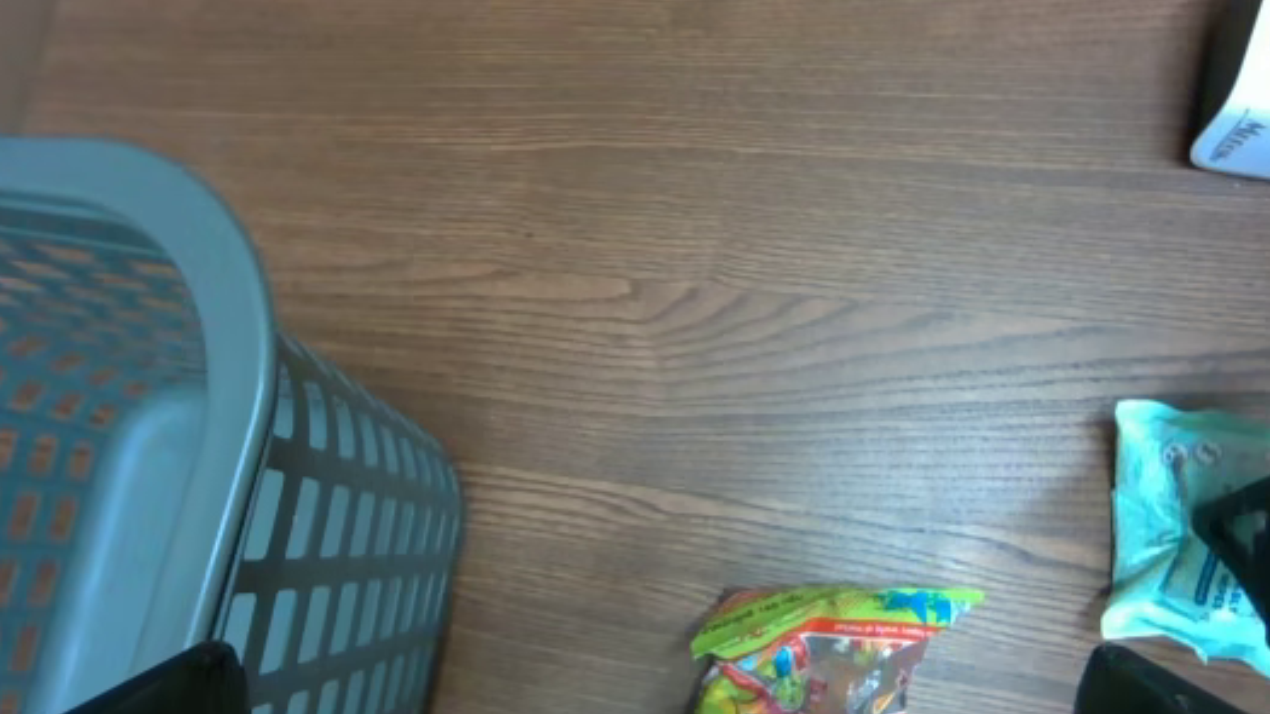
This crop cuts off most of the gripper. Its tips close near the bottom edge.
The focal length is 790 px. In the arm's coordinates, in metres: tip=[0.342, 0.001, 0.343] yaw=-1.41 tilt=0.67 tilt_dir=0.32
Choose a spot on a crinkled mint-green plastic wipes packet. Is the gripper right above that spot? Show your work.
Crinkled mint-green plastic wipes packet: pixel (1196, 456)
Where the gripper would land: (724, 602)
Offset right in the image ≈ 0.248 m
Offset up in the image ≈ 0.077 m
Image right, in the arm's axes = (cos(yaw), sin(yaw)) = (cos(-1.41), sin(-1.41)) = (0.160, -0.987)
Image up, in the arm's axes = (-sin(yaw), cos(yaw)) = (0.987, 0.160)
Move = offset right × image right + offset up × image up = 0.248 × (0.160, -0.987) + 0.077 × (0.987, 0.160) = (0.116, -0.232) m
Target = tip + move = (0.342, 0.001) + (0.116, -0.232) = (0.458, -0.231) m
Length of the move = √(0.116² + (-0.232)²) = 0.259 m
Lined up (within 0.02 m)? 0.259 ≥ 0.02, so no
